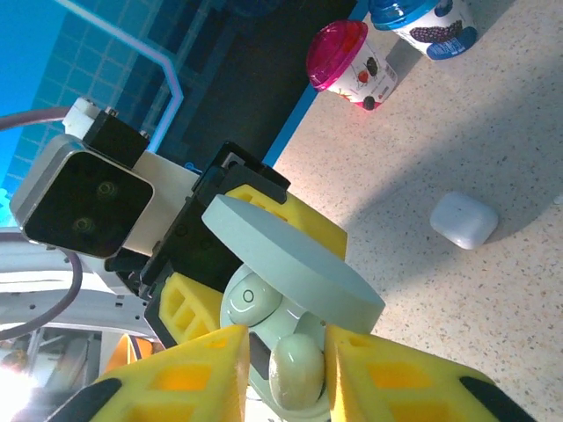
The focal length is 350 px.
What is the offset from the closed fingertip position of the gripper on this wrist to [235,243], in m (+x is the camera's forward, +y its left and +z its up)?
(0.000, 0.014, 0.027)

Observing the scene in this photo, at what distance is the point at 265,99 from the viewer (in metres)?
0.701

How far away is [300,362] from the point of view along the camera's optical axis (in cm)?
8.4

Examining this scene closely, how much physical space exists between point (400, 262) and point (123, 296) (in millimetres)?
329

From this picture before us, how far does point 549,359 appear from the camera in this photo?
0.252 metres

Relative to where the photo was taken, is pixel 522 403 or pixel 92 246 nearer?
pixel 92 246

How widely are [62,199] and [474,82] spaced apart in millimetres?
420

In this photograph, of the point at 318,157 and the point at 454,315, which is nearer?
the point at 454,315

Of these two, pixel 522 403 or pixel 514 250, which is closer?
pixel 522 403

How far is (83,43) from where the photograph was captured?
0.550 meters

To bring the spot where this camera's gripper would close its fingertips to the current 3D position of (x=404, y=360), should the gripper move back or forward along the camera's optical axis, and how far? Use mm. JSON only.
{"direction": "back", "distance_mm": 23}

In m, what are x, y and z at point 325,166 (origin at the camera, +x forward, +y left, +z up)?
(0.553, -0.068, 0.077)

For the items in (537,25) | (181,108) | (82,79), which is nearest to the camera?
(537,25)

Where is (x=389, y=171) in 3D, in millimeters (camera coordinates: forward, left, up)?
(441, -136, 55)

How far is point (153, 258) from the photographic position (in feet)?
0.552

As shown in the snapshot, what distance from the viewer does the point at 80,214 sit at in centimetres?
13.9

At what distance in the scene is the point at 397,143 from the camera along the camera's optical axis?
44.7 centimetres

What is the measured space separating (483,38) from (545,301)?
304 mm

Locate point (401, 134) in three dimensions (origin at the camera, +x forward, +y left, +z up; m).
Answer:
(0.447, -0.155, 0.105)

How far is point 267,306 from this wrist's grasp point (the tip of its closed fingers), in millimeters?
17

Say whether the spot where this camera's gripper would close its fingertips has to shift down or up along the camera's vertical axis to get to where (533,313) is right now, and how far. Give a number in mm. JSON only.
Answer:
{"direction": "down", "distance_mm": 43}

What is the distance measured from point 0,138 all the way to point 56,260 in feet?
1.329

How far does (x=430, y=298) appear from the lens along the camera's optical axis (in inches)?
13.37

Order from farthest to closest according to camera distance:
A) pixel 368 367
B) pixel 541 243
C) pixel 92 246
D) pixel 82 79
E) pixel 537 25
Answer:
pixel 82 79, pixel 537 25, pixel 541 243, pixel 92 246, pixel 368 367

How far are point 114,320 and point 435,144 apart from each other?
43.0cm

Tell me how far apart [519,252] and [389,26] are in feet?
0.912

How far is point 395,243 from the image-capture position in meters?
0.395
